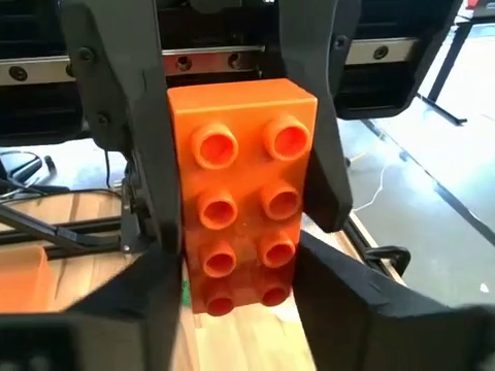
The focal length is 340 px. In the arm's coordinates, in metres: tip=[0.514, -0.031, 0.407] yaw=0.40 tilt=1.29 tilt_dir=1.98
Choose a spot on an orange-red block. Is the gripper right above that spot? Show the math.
Orange-red block: at (243, 122)
Where the gripper would land: (237, 243)
Error right in the picture ≈ -0.001 m
Error up in the picture ≈ -0.005 m (measured parallel to the ground, though from here the point appears above the landing spot)
Picture right, in the arm's axes = (cos(yaw), sin(yaw)) = (cos(0.40), sin(0.40)) = (0.921, 0.389)
Picture up, in the arm's axes = (-sin(yaw), cos(yaw)) = (-0.389, 0.921)
Move = error right · picture right + error up · picture up = -0.001 · (0.921, 0.389) + (-0.005) · (-0.389, 0.921) = (0.001, -0.005) m
Goal = tip + move = (0.514, -0.031) + (0.001, -0.005) = (0.515, -0.036) m
Distance to move = √(0.001² + (-0.005)²) = 0.005 m
Lined up (within 0.02 m)? 0.005 < 0.02, so yes
